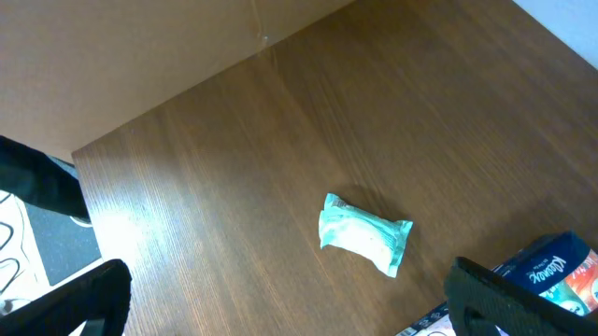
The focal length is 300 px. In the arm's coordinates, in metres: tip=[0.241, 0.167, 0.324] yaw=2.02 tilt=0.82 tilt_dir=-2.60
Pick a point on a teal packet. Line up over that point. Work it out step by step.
Teal packet: at (353, 230)
Spot straight below the gripper: (322, 281)
Gap right in the image ≈ 0.042 m
Gap up in the image ≈ 0.062 m
Image right, in the arm's axes = (cos(yaw), sin(yaw)) = (cos(2.02), sin(2.02)) = (-0.434, 0.901)
Image up, in the arm's axes = (-sin(yaw), cos(yaw)) = (-0.901, -0.434)
Move = gap right × image right + gap up × image up = 0.042 × (-0.434, 0.901) + 0.062 × (-0.901, -0.434) = (-0.074, 0.011) m
New position = tip + move = (0.241, 0.167) + (-0.074, 0.011) = (0.167, 0.178) m
Length of the move = √((-0.074)² + 0.011²) = 0.075 m
Lined up already (within 0.02 m)? 0.075 ≥ 0.02, so no
